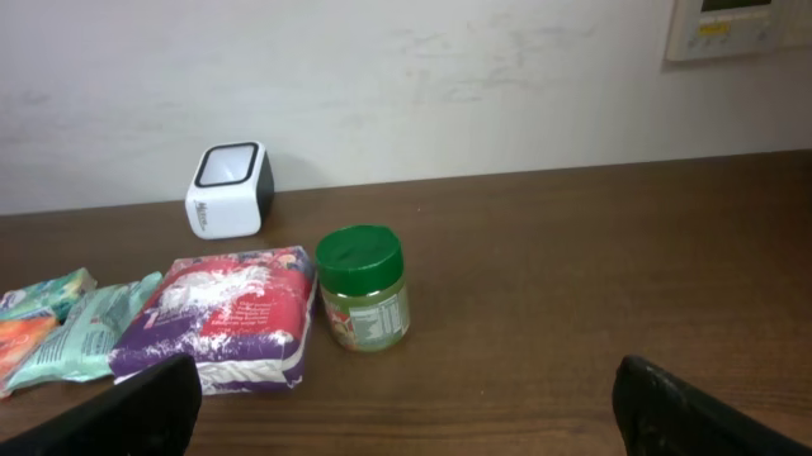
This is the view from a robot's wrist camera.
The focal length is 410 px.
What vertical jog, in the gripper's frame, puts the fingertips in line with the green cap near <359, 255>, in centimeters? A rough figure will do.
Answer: down by 7 centimeters
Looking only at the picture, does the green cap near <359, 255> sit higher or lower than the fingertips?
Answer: higher
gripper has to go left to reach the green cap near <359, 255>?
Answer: yes
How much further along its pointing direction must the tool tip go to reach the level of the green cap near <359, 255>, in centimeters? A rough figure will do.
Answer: 20 centimeters
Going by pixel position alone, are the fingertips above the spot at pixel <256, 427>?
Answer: yes
